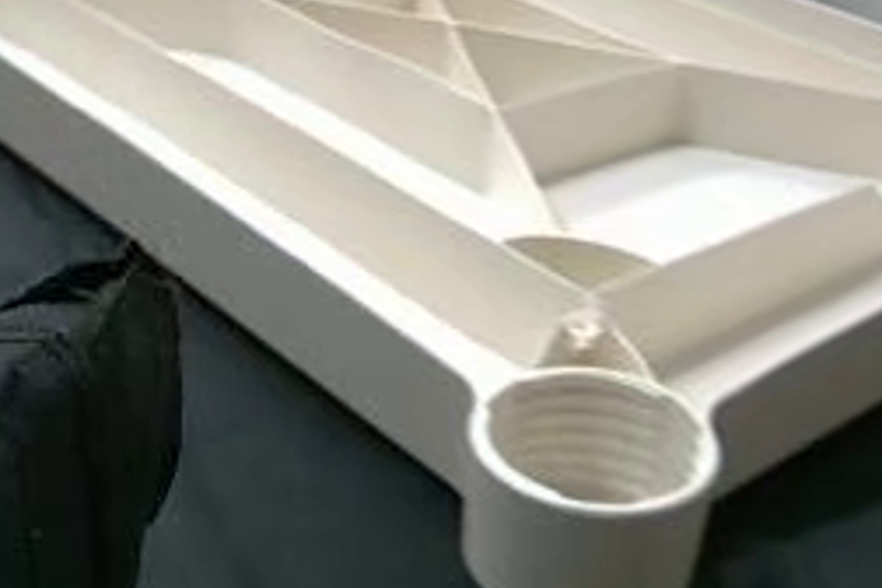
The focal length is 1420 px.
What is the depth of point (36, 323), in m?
0.088
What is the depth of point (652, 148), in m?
0.537
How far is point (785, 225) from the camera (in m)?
0.409
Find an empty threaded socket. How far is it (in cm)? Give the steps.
Pixel: (589, 460)
Opposite edges: (466, 487), (710, 513)
Size in the image = sqrt((710 - 466)^2 + (513 - 487)^2) = 245 px
Actual size: about 5.1 cm
Distance = focal length * actual size / size in the image = 1420 * 5.1 / 245 = 29.6 cm
